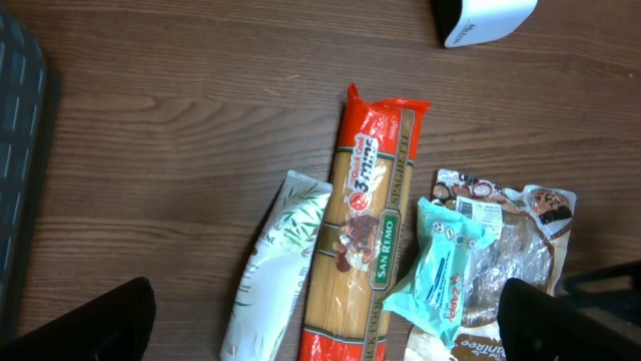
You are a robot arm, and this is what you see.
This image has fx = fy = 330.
tool tip to the teal packet at (426, 297) along axis (m): 0.16
measured fingertip distance to the white label at (484, 212) (m): 0.31
planar end effector move to the teal packet at (426, 297) (m): right: 0.10, then down: 0.16
